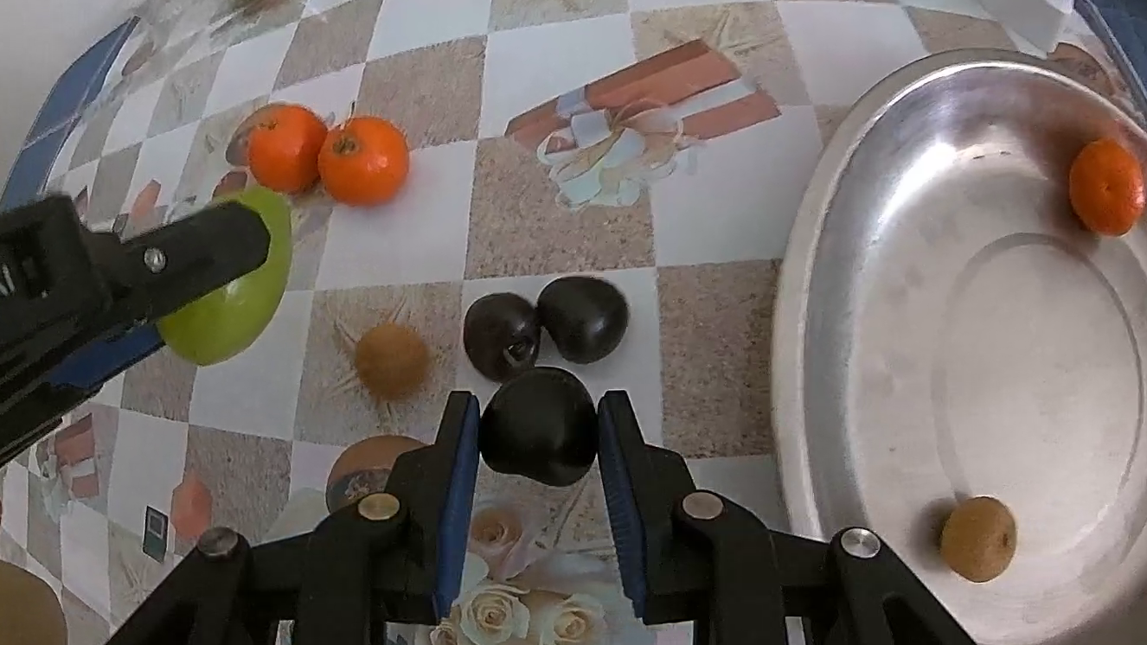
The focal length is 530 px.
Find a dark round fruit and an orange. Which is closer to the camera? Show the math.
Dark round fruit: pixel (536, 431), depth ≈ 11.3 cm
Orange: pixel (286, 138), depth ≈ 20.4 cm
Comparison: 11.3 < 20.4
Answer: dark round fruit
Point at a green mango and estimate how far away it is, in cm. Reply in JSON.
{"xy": [224, 322], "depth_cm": 12.1}
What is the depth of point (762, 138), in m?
0.175
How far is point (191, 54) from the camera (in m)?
0.327
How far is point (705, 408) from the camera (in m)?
0.148
